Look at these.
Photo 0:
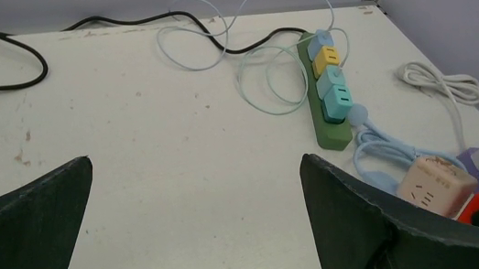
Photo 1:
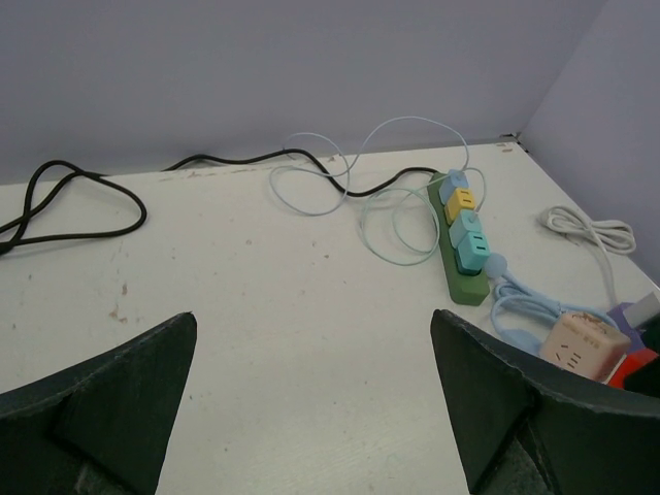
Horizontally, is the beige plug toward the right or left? right
